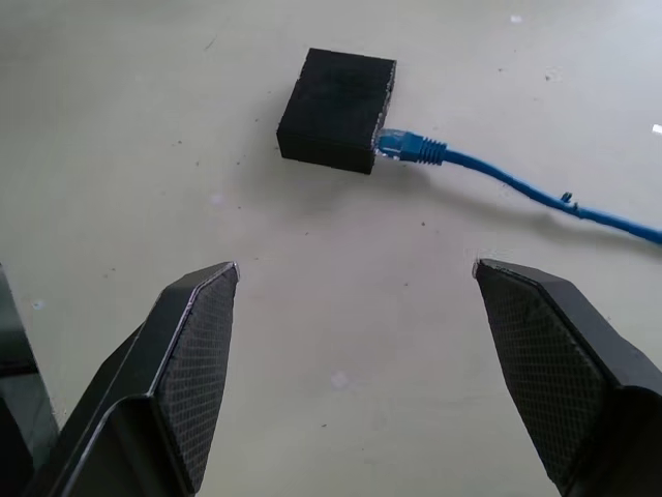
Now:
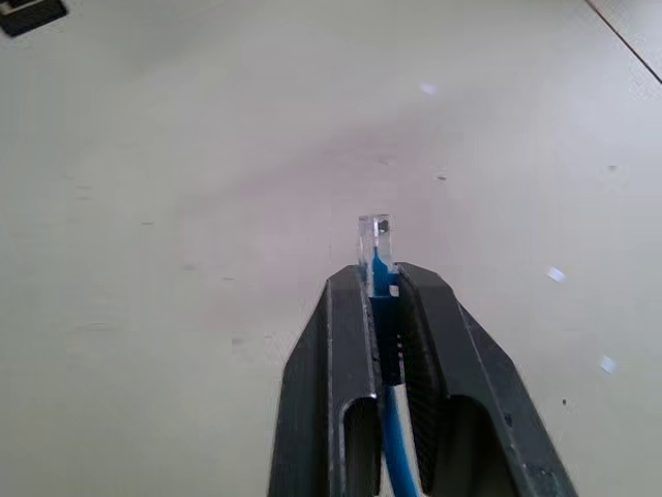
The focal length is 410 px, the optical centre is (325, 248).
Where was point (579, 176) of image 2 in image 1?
out of view
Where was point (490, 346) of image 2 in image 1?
on the gripper
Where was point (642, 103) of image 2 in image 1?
out of view
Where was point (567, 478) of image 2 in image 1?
on the gripper
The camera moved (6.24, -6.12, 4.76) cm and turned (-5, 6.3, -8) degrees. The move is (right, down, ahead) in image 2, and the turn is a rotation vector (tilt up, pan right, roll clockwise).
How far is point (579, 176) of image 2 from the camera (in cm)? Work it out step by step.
Match in image 1: out of view, so can't triangulate
Depth: about 17.6 cm
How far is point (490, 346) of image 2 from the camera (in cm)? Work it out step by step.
Match in image 1: it moves with the camera, so can't triangulate
Depth: about 6.8 cm
